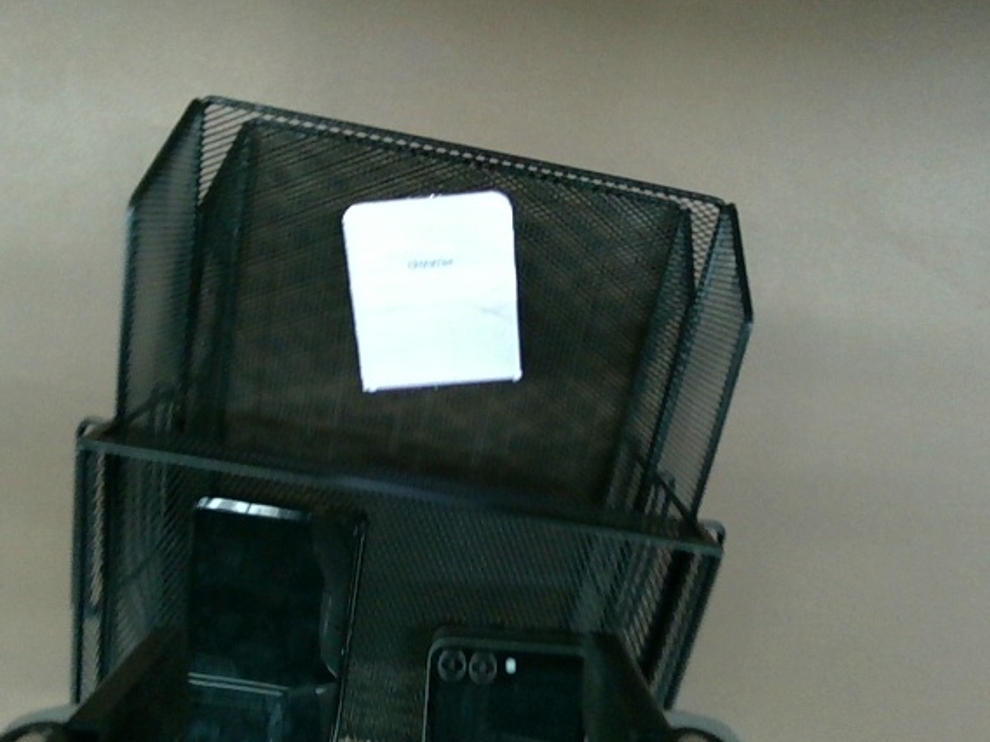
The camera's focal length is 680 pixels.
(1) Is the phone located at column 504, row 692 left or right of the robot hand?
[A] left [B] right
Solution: B
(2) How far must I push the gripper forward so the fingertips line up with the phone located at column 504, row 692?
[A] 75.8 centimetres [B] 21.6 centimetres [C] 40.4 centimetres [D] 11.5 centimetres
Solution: D
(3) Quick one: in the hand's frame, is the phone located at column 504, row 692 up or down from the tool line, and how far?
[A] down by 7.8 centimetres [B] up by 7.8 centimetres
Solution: A
